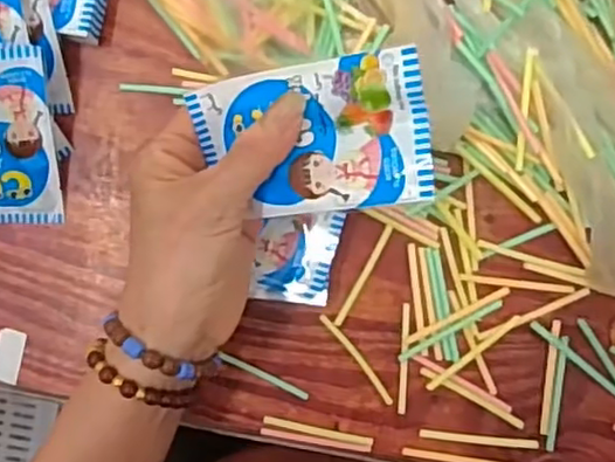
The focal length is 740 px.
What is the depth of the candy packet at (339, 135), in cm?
32.3
